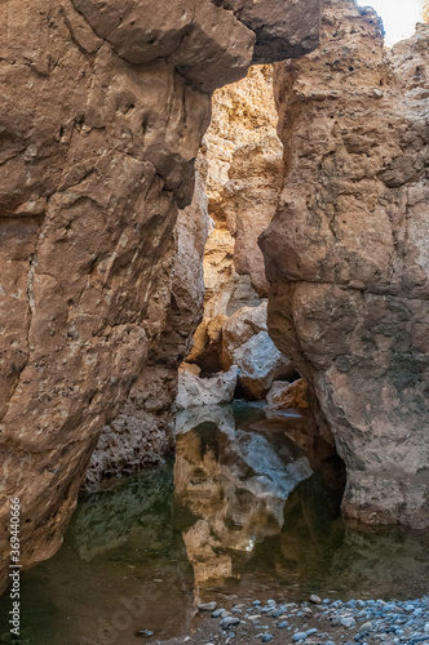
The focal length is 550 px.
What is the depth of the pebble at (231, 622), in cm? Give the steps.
Edges: (220, 625), (239, 618)
Physical span ~ 13.4 cm
Span in the image = sqrt((239 - 220)**2 + (625 - 618)**2) = 20 px
Distance = focal length * physical span / span in the image = 550 * 13.4 / 20 = 368.5 cm
